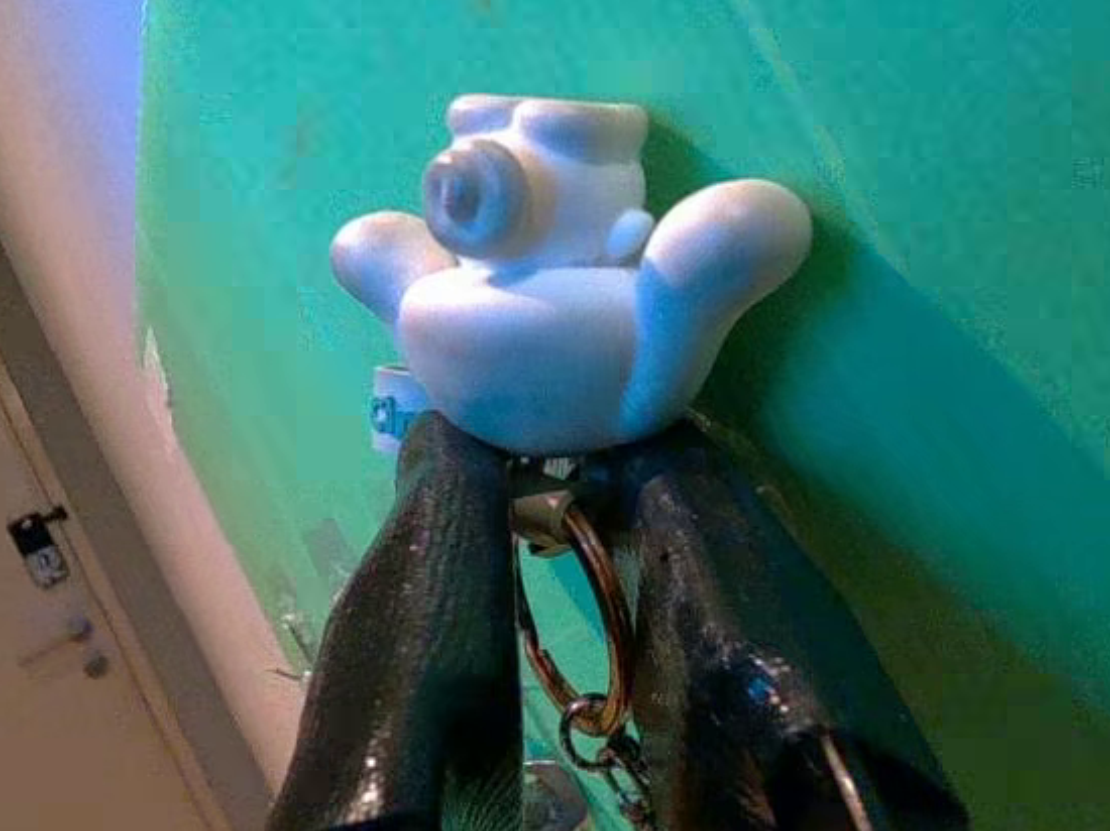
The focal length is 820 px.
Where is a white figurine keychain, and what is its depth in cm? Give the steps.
Location: (551, 313)
Opposite edges: (431, 161), (706, 376)
Size in the image = sqrt((706 - 431)**2 + (376 - 161)**2) = 349 px
Actual size ~ 3.5 cm
Depth = focal length * actual size / size in the image = 820 * 3.5 / 349 = 8.2 cm
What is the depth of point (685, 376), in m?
0.081
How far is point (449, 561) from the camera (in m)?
0.069
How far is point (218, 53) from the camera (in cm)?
17.4
